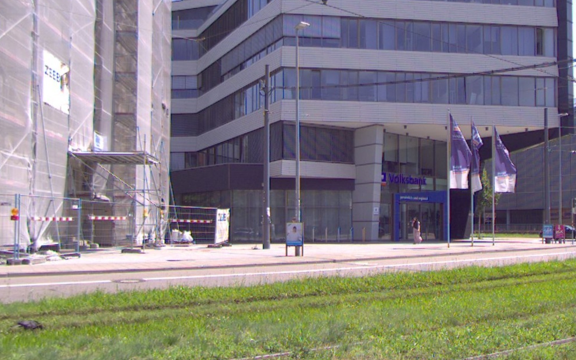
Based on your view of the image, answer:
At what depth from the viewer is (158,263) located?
16.9 meters

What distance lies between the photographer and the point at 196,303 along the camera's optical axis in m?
9.47

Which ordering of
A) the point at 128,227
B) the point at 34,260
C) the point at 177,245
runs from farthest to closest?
the point at 128,227 → the point at 177,245 → the point at 34,260

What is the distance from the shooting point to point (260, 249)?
2401 centimetres

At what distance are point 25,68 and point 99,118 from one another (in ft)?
33.3

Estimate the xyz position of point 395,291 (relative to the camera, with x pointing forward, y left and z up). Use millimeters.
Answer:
(10701, -2074, -2067)

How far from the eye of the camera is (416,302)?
8.95 metres

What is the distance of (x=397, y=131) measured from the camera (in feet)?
151

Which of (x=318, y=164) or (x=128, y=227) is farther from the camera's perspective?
(x=318, y=164)

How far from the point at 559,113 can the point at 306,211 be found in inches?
793

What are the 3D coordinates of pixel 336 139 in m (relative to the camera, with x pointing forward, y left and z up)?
(42.39, -3.71, 2.89)

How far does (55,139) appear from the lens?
23.3m

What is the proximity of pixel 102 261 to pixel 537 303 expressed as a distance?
12.5 metres

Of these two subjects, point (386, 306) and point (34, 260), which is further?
point (34, 260)

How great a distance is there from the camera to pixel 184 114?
2266 inches

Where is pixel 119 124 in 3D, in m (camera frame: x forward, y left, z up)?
(32.25, 9.20, 2.93)

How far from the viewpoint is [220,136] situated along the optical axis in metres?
50.2

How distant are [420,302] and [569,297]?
3016mm

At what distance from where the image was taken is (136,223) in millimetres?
29474

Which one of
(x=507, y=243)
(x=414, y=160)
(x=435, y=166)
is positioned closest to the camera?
(x=507, y=243)

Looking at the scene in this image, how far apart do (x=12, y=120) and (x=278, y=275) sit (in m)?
10.8

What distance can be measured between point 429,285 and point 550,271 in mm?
5021

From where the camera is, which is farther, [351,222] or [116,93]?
[351,222]
